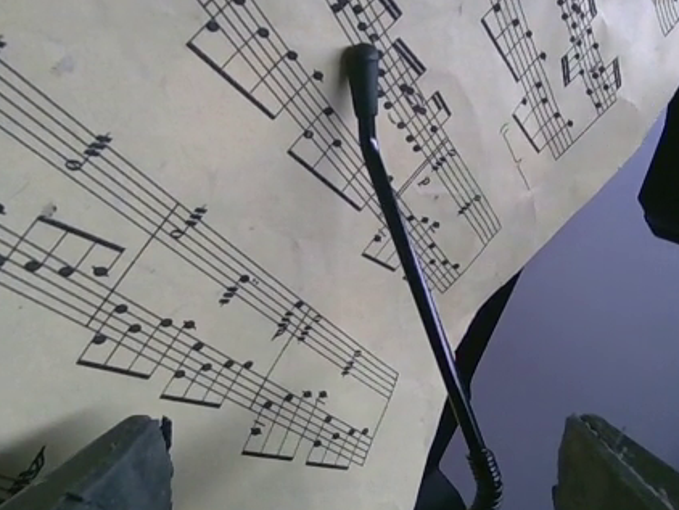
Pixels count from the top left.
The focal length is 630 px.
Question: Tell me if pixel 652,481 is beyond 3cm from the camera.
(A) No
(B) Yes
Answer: (B)

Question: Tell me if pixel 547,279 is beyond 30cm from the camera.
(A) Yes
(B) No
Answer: (A)

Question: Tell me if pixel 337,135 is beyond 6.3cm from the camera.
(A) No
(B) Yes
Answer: (B)

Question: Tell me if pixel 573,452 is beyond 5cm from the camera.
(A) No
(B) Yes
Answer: (B)

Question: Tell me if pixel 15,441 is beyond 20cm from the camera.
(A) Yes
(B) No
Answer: (B)

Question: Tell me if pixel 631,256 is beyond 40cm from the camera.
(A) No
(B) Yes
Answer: (B)

